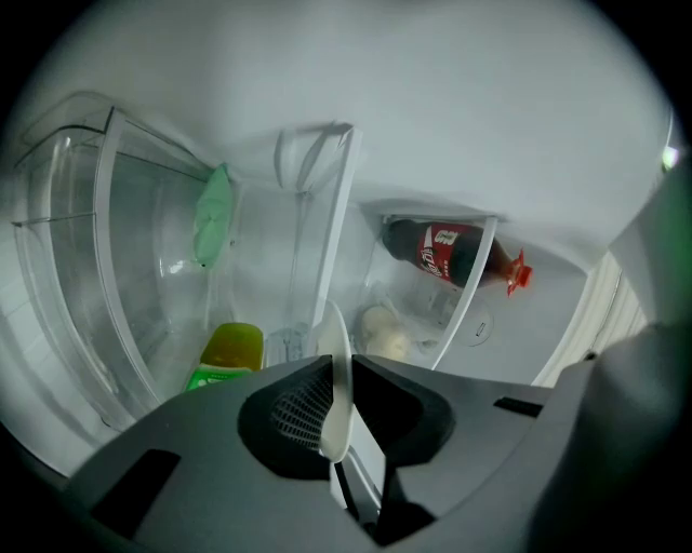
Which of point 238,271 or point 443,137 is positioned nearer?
point 443,137

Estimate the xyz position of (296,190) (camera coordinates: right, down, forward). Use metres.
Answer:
(-0.099, -0.182, 0.312)

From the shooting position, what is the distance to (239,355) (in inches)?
9.43

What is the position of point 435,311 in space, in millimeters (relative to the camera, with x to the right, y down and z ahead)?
(263, 100, 431)

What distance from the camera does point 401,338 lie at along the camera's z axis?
33.9 cm

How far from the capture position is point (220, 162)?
0.16m

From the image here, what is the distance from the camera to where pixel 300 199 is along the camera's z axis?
1.097 ft

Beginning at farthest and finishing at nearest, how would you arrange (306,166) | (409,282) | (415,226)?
1. (409,282)
2. (415,226)
3. (306,166)

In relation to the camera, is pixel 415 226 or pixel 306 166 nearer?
pixel 306 166

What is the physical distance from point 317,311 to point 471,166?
6.43 inches

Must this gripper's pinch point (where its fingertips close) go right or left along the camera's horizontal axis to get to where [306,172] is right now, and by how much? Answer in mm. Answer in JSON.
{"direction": "left", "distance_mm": 56}

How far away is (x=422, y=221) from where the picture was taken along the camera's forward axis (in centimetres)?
29.4

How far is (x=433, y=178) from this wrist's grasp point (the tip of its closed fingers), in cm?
17.1

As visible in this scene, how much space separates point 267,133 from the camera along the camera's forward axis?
0.328ft

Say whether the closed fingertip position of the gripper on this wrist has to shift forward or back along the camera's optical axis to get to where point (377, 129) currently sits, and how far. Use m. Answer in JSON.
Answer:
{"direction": "back", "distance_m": 0.027}

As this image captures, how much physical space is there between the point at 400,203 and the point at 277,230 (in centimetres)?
25.9

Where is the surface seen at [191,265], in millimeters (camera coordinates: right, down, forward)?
(-301, -24, 255)

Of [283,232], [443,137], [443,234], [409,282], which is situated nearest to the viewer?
[443,137]

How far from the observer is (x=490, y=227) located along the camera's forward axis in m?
0.16

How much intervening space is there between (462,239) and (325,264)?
0.712ft

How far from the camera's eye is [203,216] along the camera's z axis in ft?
0.59

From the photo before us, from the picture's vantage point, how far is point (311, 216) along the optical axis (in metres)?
0.35

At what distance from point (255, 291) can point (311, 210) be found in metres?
0.23

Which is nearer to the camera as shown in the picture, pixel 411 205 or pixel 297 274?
pixel 411 205

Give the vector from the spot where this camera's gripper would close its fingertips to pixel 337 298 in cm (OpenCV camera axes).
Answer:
(-2.5, 0.6, 33.5)

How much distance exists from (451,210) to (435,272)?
115 mm

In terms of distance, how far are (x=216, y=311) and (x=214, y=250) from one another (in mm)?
174
